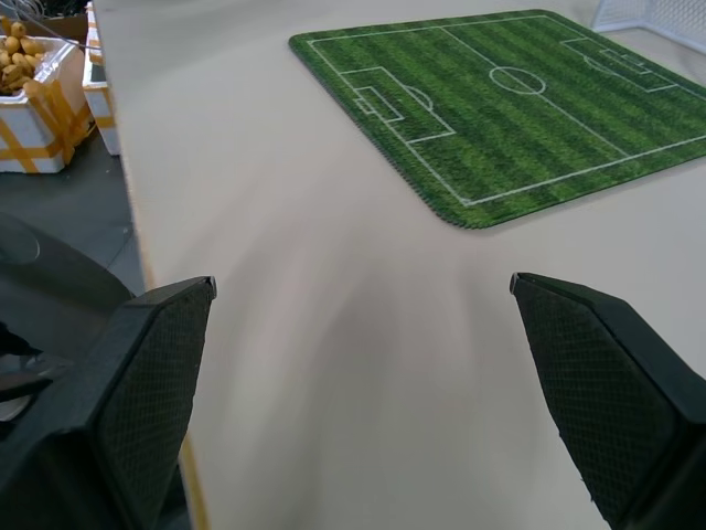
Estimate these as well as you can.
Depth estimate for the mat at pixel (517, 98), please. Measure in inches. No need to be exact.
Approximately 10 inches.
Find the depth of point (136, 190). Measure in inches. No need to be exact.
The camera is 7 inches from point (136, 190).
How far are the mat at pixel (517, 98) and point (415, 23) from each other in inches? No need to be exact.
Somewhere around 5 inches.
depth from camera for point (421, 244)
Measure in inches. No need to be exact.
7 inches.
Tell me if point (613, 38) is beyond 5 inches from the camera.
Yes
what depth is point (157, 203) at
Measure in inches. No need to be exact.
Maybe 7 inches.
